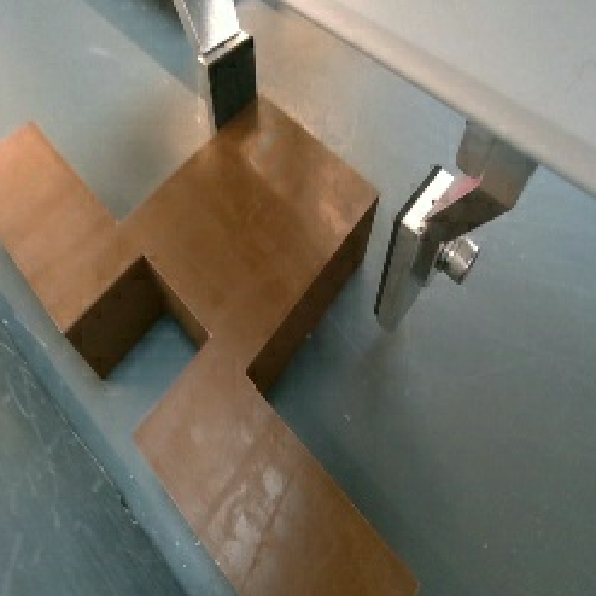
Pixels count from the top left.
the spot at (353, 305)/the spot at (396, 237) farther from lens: The spot at (353, 305).
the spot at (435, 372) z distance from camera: 143 millimeters.
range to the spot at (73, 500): 107 millimeters.
